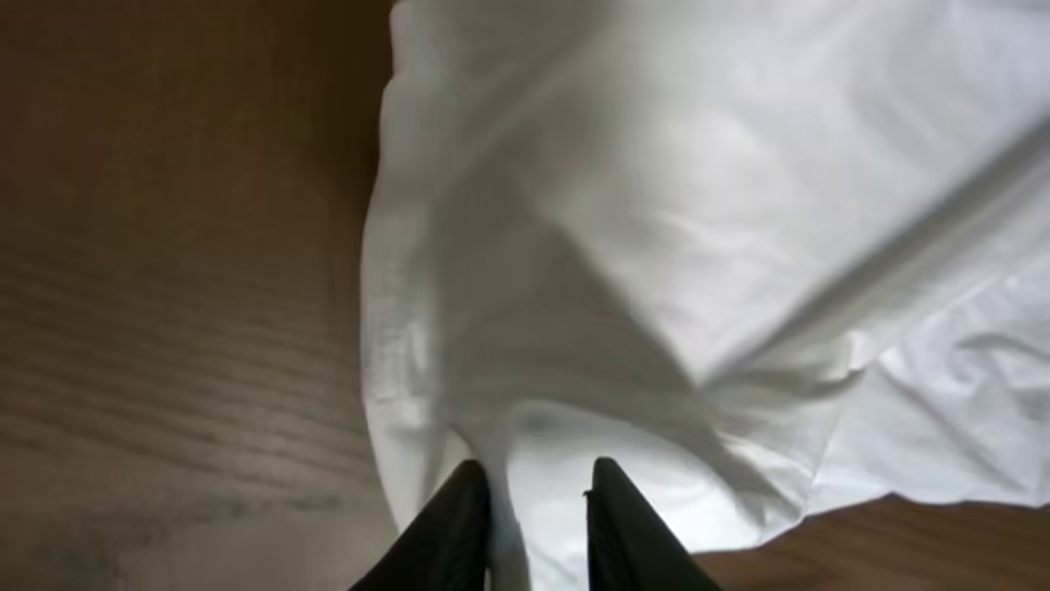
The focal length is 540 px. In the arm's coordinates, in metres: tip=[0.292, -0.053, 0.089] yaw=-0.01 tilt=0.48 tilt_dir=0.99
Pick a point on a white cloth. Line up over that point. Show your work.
White cloth: at (709, 229)
Going straight down, the gripper lands at: (454, 377)
Gap right in the image ≈ 0.098 m
Gap up in the image ≈ 0.054 m
Image right, in the arm's axes = (cos(yaw), sin(yaw)) = (cos(-0.01), sin(-0.01)) = (1.000, -0.010)
Image up, in the arm's axes = (-sin(yaw), cos(yaw)) = (0.010, 1.000)
Move = gap right * image right + gap up * image up = 0.098 * (1.000, -0.010) + 0.054 * (0.010, 1.000) = (0.099, 0.053) m
Target = tip + move = (0.292, -0.053) + (0.099, 0.053) = (0.391, 0.000) m
Distance to move = sqrt(0.099^2 + 0.053^2) = 0.112 m
Lined up before the move (within 0.02 m)? 0.112 >= 0.02, so no
